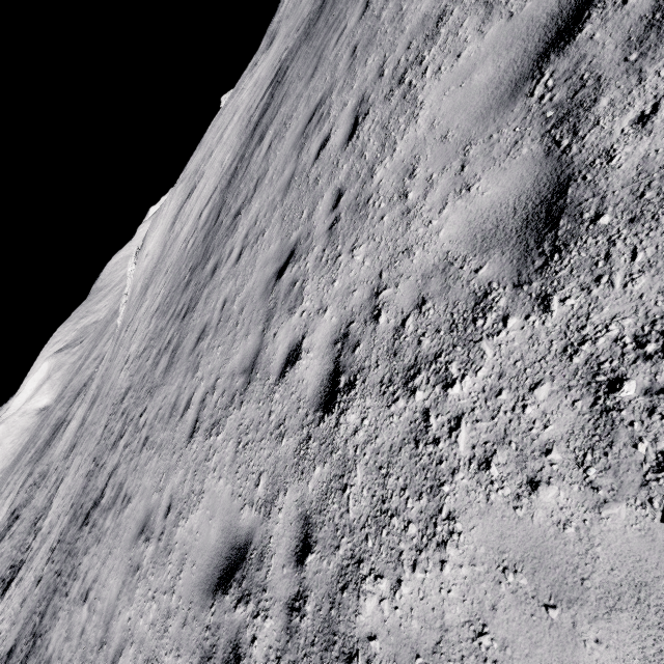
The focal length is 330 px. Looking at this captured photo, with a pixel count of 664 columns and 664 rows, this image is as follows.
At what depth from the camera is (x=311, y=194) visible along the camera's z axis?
221 inches

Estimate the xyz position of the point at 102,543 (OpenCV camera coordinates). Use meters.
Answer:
(-6.20, 5.69, 8.95)

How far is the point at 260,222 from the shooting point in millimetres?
7645

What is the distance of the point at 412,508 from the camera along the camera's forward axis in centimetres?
221

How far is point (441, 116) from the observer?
11.2 ft

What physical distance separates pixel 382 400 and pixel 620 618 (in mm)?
1697

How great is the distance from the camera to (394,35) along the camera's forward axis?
5.13m

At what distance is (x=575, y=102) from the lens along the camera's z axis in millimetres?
2273

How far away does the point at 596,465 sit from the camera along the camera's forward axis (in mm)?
1553

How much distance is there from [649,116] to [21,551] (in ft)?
141

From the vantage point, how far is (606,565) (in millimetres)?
1414

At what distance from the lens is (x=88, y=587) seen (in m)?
8.39

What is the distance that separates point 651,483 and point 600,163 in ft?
5.86

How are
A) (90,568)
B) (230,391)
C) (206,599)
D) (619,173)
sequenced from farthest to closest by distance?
1. (90,568)
2. (230,391)
3. (206,599)
4. (619,173)

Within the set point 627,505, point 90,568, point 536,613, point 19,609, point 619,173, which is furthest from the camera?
point 19,609

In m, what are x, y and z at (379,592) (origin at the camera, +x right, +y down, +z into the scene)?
(0.31, 1.72, 2.18)

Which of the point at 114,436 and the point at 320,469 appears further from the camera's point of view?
the point at 114,436

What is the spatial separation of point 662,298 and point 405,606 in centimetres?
219

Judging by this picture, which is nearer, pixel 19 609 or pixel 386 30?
pixel 386 30

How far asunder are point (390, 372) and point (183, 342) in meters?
8.51

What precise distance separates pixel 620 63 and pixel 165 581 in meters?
7.40

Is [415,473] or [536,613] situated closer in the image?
[536,613]

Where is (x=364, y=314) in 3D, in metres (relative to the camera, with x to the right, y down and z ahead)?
(0.33, -0.17, 3.32)
